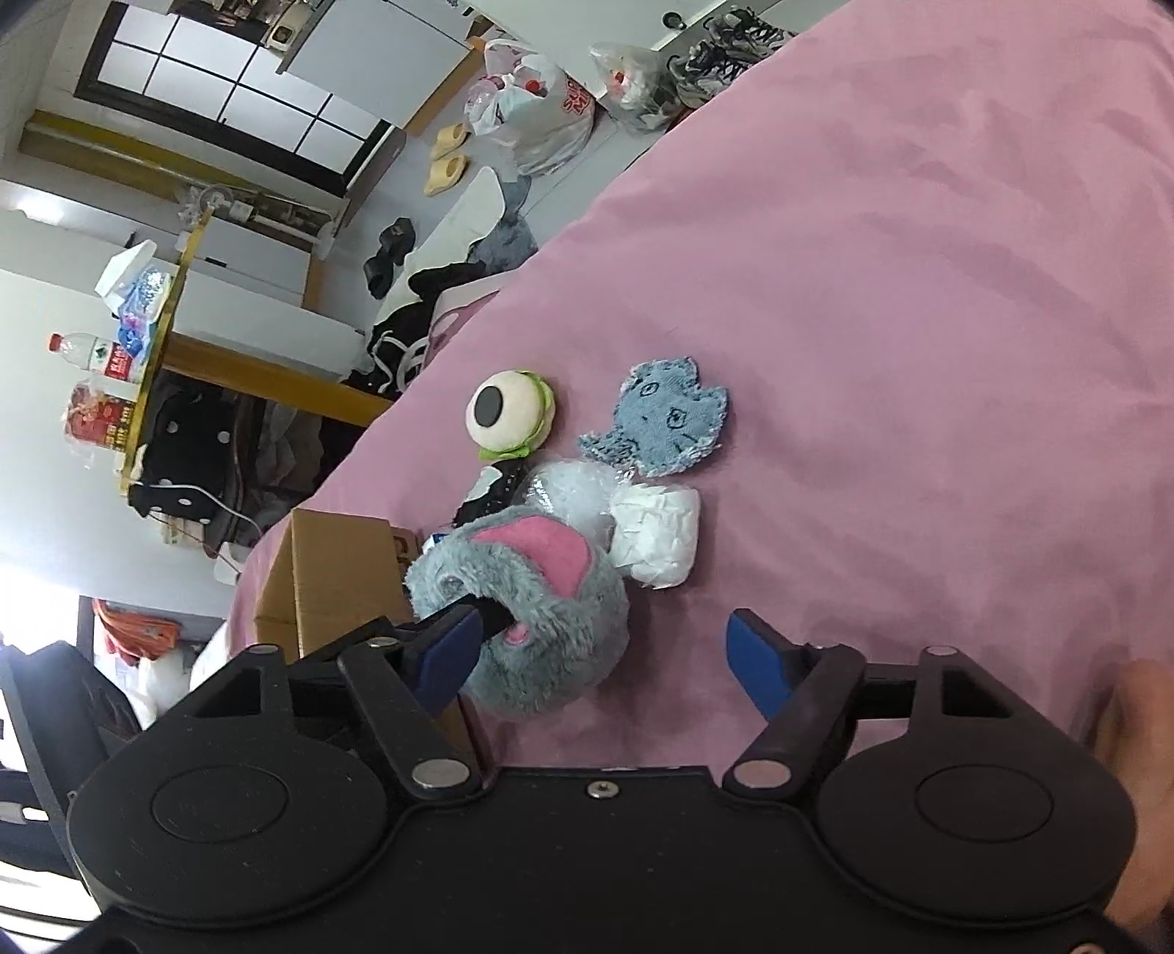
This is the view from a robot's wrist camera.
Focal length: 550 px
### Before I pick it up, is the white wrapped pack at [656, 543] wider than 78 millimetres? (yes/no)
no

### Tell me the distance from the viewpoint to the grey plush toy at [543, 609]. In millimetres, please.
179 millimetres

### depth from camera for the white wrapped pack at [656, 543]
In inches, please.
8 inches

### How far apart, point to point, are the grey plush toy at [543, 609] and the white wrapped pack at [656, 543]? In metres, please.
0.05 metres

